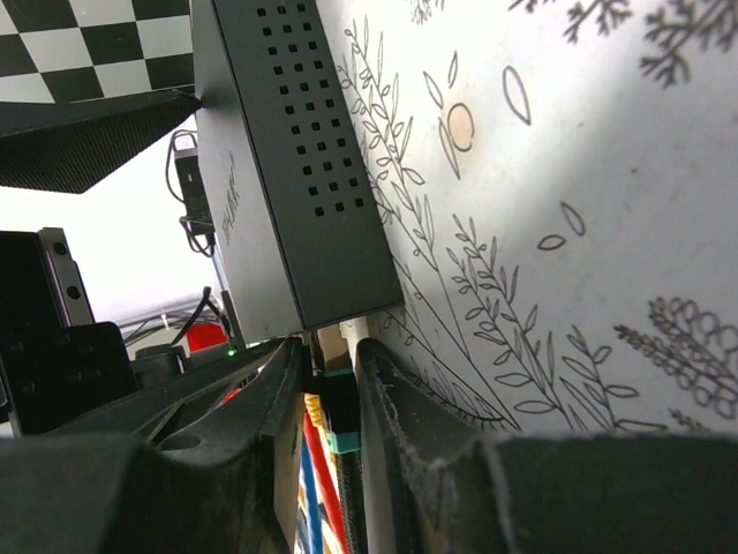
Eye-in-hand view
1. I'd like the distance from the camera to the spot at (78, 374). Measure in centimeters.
18.1 centimeters
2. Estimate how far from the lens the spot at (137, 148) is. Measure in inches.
7.4 inches
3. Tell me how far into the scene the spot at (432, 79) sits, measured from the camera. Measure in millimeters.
83 millimeters
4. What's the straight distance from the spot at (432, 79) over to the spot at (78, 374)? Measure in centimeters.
17.0 centimeters
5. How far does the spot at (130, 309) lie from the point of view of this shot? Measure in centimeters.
90.6 centimeters
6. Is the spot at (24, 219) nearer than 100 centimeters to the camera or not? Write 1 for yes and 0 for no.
1
